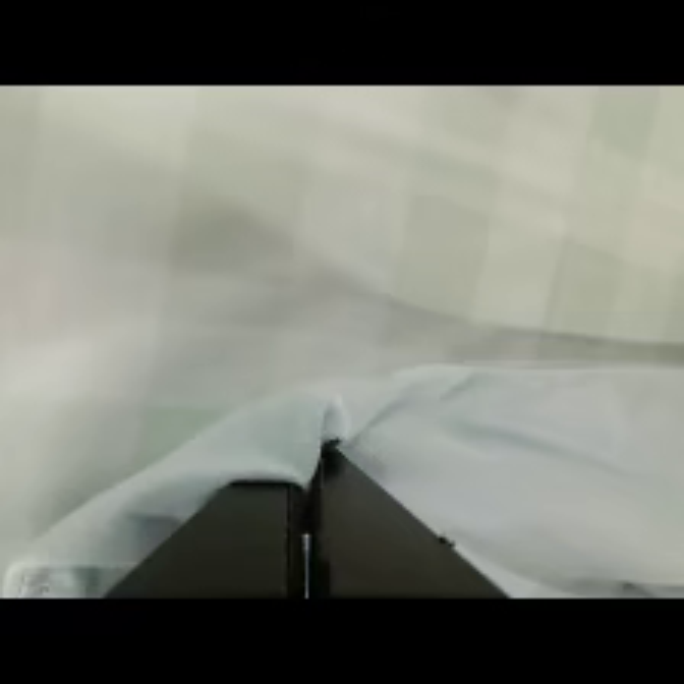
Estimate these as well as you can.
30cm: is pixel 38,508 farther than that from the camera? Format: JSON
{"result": false}
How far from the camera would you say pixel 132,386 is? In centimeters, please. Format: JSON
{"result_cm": 20.8}
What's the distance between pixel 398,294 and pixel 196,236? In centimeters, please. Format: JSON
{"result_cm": 7.6}
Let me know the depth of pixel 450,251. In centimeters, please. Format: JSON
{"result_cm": 26.1}
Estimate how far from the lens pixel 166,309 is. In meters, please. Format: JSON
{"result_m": 0.210}
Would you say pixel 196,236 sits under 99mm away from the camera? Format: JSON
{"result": false}
